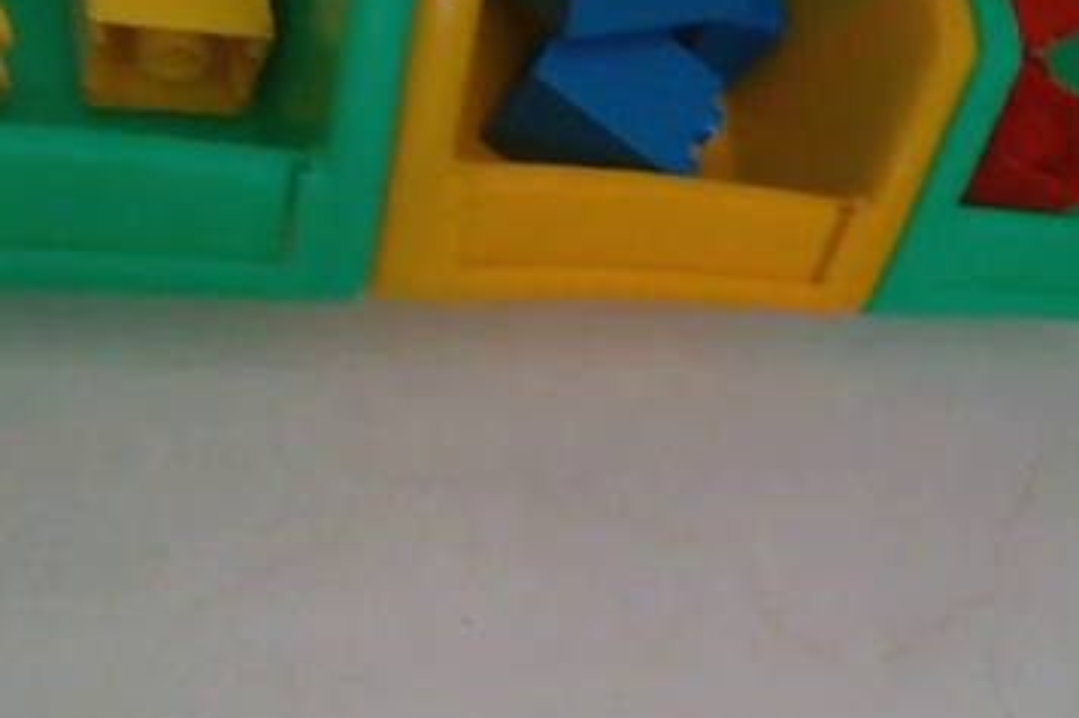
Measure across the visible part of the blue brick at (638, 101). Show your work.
True size ≈ 4.7 cm
Edges: (510, 91), (715, 107)
Size in the image = √((715 − 510)² + (107 − 91)²) = 206 px
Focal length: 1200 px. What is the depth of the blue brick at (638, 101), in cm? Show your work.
Distance = focal length × true size ÷ size in the image = 1200 × 4.7 ÷ 206 = 27.4 cm
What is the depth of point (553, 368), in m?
0.277
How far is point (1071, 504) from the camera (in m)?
0.352
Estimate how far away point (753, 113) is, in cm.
30.3
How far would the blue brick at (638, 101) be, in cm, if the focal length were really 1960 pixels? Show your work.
Distance = focal length × true size ÷ size in the image = 1960 × 4.7 ÷ 206 = 44.7 cm
